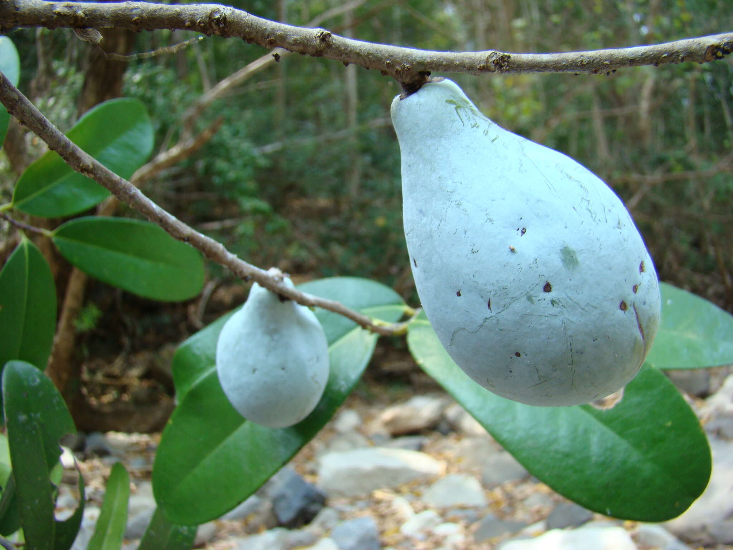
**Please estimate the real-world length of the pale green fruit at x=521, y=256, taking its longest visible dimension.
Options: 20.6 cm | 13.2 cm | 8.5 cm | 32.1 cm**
8.5 cm

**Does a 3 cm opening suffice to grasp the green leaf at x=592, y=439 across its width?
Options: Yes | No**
No

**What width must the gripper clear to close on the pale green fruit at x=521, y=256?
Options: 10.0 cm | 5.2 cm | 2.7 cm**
5.2 cm

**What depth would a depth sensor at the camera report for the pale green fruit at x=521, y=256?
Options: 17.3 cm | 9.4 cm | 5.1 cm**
17.3 cm

